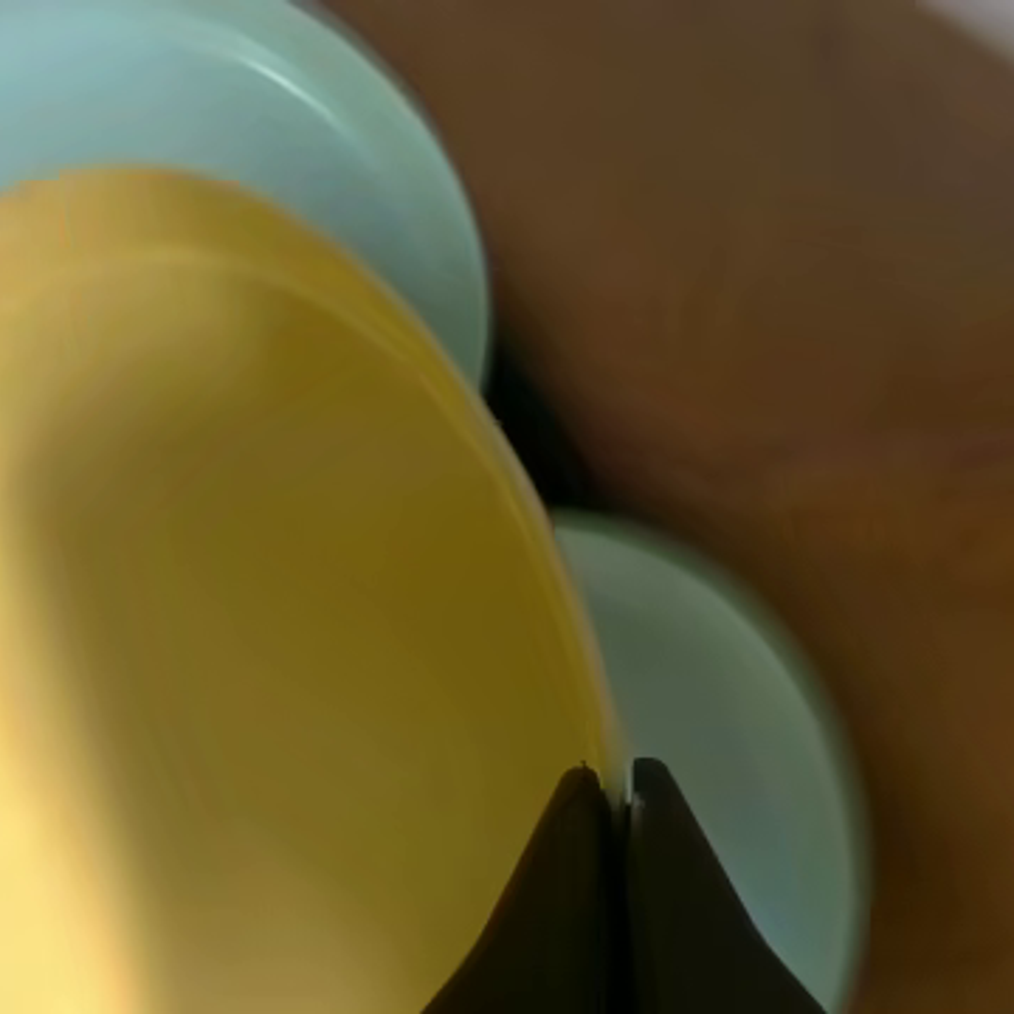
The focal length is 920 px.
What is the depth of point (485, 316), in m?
0.310
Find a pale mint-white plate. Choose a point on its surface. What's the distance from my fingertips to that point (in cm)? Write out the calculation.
Where the fingertips would meet: pixel (589, 839), depth ~ 9.5 cm
Pale mint-white plate: pixel (722, 705), depth ~ 32.1 cm
Forward = object depth - fingertip depth = 32.1 - 9.5 = 22.6 cm
Right of the fingertips ~ 4.6 cm
Down from the fingertips ~ 3.6 cm
Straight-line distance = sqrt(forward**2 + right**2 + down**2) = sqrt(22.6**2 + 4.6**2 + 3.6**2) = 23.3 cm
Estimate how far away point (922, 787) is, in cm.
36.0
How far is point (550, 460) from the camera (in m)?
0.319
